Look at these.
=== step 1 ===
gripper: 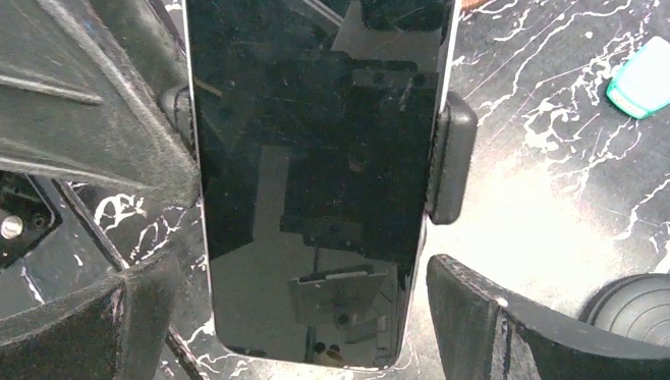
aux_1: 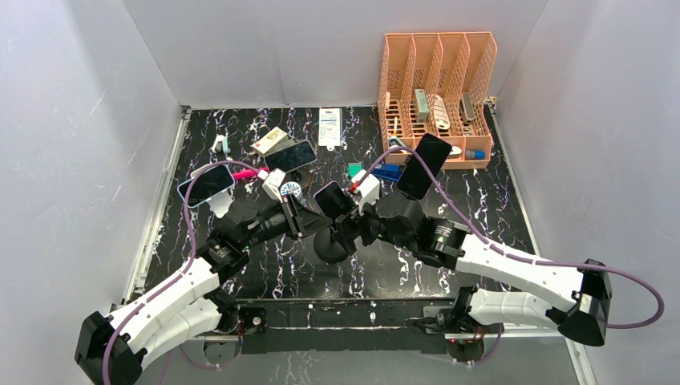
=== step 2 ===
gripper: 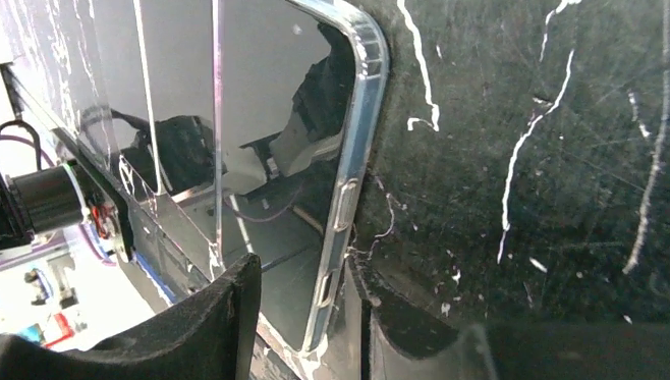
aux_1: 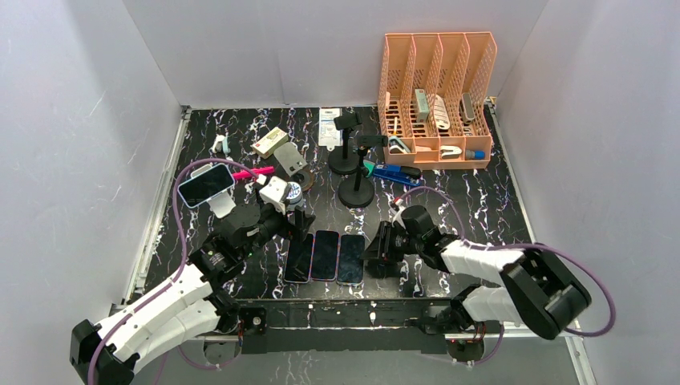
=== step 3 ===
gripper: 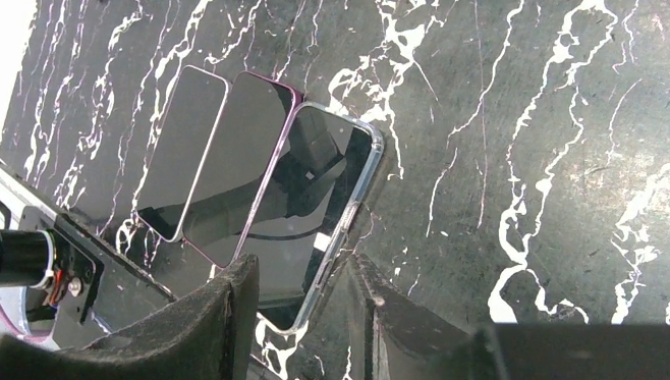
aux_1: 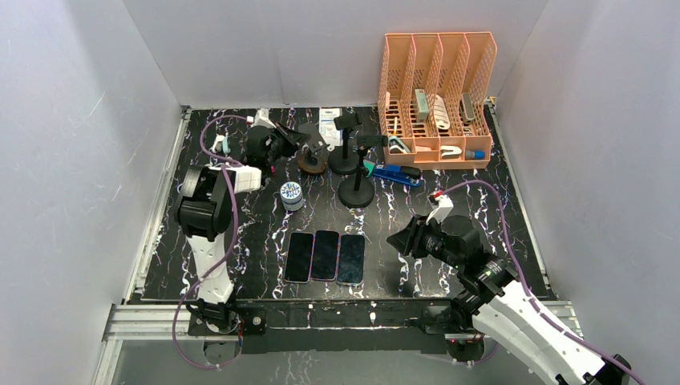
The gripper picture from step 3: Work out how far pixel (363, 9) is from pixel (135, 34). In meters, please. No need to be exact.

Around 0.28 metres.

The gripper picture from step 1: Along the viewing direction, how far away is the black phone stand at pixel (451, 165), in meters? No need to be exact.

Around 0.12 metres.

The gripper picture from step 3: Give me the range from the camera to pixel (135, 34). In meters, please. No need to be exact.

Around 0.46 metres.

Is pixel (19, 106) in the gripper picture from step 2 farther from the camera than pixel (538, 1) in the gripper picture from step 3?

Yes.

